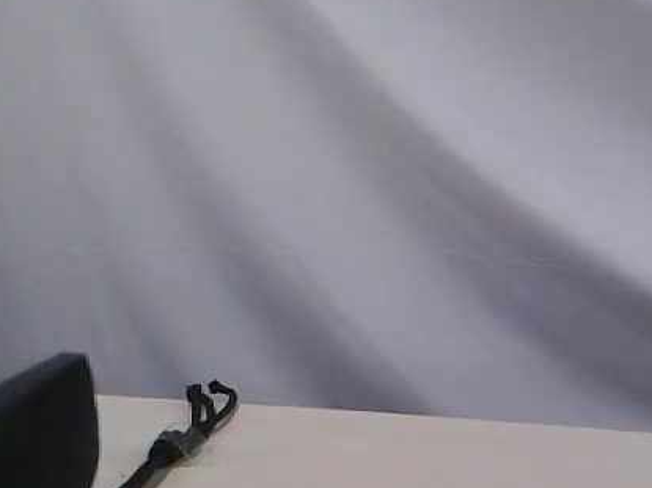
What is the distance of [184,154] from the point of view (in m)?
1.108

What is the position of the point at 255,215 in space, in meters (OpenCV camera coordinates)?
(-0.098, -0.040, 1.092)

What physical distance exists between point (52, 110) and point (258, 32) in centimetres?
34.0

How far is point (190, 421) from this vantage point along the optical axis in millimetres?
743

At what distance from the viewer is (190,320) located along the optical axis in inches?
45.69

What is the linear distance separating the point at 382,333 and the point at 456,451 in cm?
41.1

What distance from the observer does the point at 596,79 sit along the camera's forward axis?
0.910 meters

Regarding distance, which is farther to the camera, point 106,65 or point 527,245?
point 106,65

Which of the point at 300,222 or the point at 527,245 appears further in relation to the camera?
the point at 300,222

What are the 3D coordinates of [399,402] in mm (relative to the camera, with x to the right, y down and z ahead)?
(103, 220, 1073)

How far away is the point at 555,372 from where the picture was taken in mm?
1012

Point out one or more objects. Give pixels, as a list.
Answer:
- cord [201, 415]

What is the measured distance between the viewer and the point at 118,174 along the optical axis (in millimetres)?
1150

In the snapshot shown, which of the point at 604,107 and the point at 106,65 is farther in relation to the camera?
the point at 106,65

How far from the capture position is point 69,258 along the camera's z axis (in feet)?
3.968

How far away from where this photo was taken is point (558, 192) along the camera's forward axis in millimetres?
946

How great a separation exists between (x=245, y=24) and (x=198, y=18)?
67 millimetres

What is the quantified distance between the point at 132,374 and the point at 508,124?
673mm
